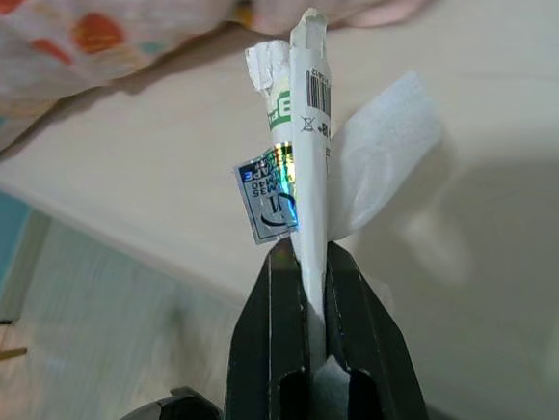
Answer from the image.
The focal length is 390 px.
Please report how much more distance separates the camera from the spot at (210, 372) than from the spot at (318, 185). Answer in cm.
65.5 centimetres

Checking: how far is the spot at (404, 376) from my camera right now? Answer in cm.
6.7 centimetres

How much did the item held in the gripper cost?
Can't tell from the photo.

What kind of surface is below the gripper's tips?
It is a plain, pale, off-white surface with an edge above a light floor.

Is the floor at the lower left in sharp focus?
No, it looks blurry.

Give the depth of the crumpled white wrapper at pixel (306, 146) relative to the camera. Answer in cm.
9.9 centimetres

